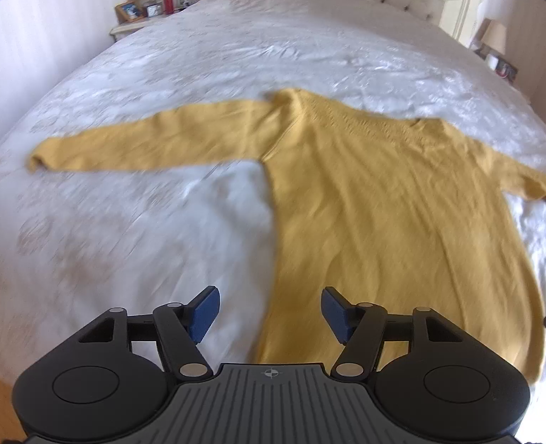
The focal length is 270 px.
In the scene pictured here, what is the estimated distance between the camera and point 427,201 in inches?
11.87

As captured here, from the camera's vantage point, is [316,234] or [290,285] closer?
[290,285]

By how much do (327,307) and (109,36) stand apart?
1933 mm

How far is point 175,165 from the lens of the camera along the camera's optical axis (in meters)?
0.31

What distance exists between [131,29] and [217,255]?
1715 mm

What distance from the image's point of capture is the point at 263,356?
191mm

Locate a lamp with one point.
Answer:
(493, 31)

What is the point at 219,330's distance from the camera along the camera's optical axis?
0.20 m

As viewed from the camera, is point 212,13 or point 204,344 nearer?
point 204,344

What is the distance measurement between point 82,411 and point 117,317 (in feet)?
0.16

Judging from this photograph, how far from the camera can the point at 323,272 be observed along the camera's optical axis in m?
0.23

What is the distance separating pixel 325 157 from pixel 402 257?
0.16 m

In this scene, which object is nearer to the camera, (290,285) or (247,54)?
(290,285)

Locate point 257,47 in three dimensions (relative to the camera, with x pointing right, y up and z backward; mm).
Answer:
(-39, 447, -564)

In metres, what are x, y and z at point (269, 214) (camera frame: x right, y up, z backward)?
(-0.003, 0.008, -0.277)

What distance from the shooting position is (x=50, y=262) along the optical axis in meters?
0.20

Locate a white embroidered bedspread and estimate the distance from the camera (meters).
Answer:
(139, 222), 0.251 meters

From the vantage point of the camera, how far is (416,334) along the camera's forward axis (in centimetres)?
7.2

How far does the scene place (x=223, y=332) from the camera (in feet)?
0.66

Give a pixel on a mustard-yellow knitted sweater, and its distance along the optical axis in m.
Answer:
(373, 222), 0.276 m
